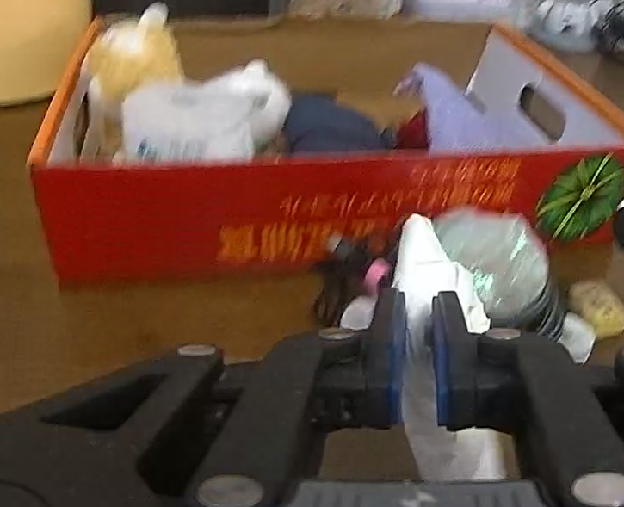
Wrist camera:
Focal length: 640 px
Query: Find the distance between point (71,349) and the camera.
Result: 28.3 cm.
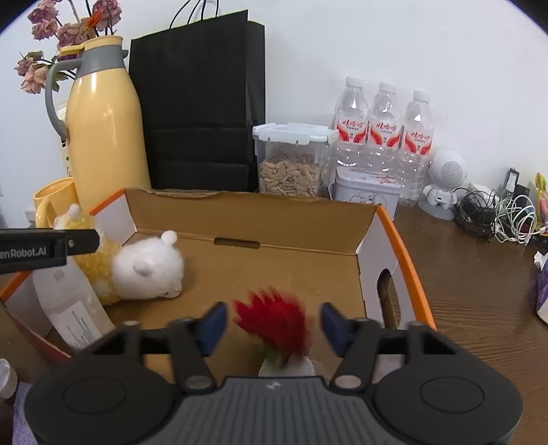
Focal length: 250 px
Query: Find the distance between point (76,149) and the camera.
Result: 27.9 cm.
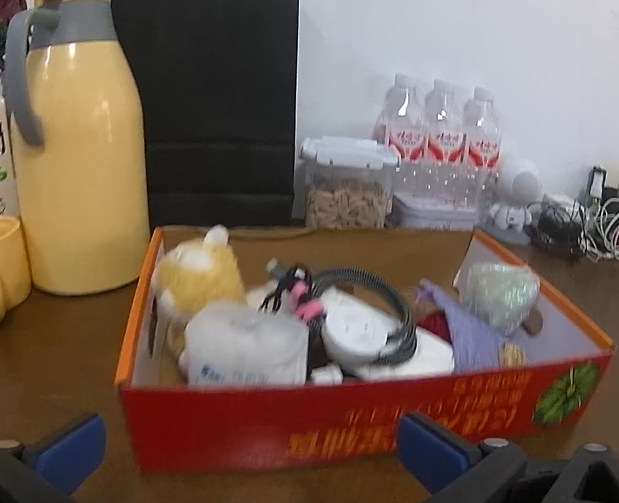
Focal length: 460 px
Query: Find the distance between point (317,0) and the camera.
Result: 58.3 cm.
